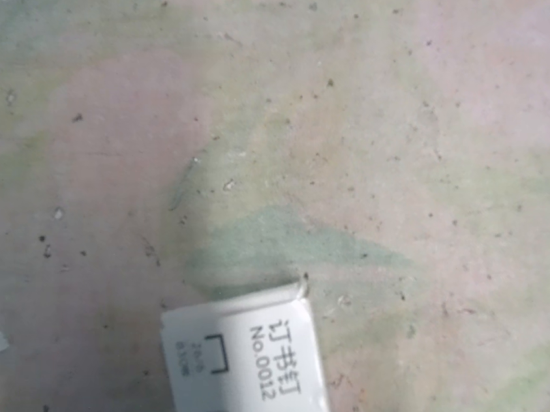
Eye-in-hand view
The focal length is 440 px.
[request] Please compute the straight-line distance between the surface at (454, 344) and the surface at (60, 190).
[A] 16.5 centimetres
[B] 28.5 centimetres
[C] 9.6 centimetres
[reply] C
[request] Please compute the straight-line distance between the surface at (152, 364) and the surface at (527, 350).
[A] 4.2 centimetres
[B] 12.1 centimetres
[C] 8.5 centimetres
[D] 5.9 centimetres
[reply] C
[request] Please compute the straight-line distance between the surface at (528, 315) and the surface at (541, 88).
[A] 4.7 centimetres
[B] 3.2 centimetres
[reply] A
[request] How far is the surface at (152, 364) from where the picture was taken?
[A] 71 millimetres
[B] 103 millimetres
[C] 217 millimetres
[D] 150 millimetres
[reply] B
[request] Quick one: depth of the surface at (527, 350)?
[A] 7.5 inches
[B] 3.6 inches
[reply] B
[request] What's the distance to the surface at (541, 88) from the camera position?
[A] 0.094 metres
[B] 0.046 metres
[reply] A
